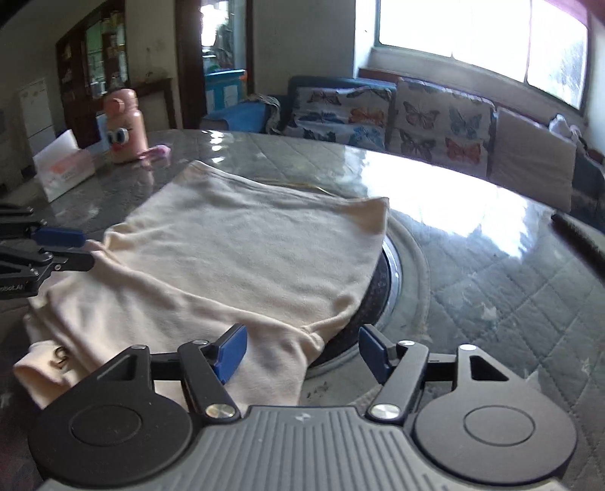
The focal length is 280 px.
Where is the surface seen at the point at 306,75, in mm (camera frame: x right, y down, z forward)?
(23, -1327, 1689)

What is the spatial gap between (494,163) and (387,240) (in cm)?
155.2

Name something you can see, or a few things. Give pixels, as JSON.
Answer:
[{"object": "round inset ring", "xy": [394, 271]}, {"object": "tissue box", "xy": [62, 165]}]

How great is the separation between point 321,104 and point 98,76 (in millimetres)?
4174

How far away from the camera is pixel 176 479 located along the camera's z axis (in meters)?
0.03

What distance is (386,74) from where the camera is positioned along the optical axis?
1.64 m

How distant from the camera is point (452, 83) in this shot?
5.682ft

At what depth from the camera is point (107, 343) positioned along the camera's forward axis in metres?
0.16

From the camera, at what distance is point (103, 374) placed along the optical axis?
0.209ft

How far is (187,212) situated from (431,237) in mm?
279

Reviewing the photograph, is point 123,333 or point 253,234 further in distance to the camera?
point 253,234

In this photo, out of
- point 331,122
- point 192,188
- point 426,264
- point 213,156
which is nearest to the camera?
point 426,264

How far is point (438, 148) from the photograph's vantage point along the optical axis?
1.37 m

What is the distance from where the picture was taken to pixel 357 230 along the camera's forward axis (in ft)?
0.94

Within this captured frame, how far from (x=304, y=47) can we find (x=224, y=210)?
1.92 m

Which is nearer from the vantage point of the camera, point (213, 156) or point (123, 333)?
point (123, 333)

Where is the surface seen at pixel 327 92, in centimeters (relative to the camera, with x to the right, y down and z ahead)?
(15.4, -105.1, 151.3)

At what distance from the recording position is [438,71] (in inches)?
67.84
